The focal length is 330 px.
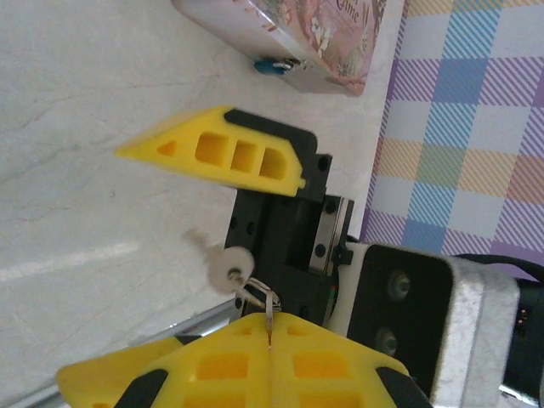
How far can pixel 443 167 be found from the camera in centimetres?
72.2

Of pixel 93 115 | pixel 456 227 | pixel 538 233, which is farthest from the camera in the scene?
pixel 456 227

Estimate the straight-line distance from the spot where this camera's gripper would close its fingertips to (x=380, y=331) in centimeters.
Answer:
4.2

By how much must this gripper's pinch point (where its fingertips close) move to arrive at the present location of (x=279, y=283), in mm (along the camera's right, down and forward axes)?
(5, 0, 56)

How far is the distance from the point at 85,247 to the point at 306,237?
213mm

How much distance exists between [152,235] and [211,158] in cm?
23.8

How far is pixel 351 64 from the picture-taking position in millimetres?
385

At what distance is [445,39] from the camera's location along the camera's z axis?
691 millimetres

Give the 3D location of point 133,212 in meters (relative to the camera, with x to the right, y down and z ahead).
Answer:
(-0.124, 0.006, 0.309)

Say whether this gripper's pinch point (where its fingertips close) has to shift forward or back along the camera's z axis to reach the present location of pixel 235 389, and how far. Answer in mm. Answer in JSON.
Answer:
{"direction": "back", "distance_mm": 35}

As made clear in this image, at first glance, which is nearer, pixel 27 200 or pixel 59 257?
pixel 27 200

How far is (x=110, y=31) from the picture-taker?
0.840 ft

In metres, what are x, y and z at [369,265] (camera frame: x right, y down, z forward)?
(0.039, 0.023, 0.127)

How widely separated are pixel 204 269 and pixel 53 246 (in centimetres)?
17.4

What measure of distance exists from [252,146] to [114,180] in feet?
0.687

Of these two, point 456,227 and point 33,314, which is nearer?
point 33,314

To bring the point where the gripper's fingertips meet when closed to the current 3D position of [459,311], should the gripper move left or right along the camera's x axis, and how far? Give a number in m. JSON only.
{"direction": "right", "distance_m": 0.050}

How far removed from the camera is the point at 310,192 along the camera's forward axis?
137 mm

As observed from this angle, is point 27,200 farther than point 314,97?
No

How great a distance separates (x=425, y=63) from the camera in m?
0.720

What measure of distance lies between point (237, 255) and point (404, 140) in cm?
70.3

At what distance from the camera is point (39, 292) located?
0.261 metres

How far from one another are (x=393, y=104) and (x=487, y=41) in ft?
0.670

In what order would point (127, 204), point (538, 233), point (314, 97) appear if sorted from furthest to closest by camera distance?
point (538, 233) → point (314, 97) → point (127, 204)

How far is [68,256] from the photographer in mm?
272

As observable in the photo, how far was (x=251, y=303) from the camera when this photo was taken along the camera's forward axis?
0.530 ft

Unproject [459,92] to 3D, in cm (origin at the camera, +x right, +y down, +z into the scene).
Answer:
(39.9, -23.5, 68.7)
